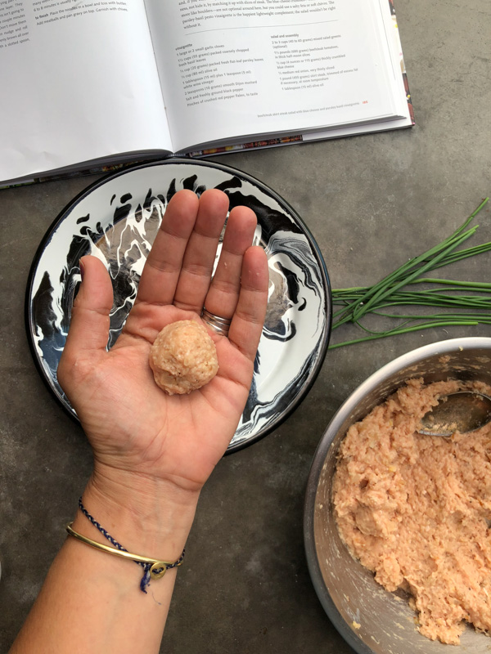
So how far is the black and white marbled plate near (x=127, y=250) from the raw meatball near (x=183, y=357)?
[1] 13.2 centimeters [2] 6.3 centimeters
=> 1
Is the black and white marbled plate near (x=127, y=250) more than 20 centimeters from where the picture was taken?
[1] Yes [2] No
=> 1
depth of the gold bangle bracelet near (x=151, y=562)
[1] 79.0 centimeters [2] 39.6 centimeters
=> 2
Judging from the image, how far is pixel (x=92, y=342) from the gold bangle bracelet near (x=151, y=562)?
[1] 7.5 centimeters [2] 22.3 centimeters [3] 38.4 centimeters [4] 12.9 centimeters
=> 4
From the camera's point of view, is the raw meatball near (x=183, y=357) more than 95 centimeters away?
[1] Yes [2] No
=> 2
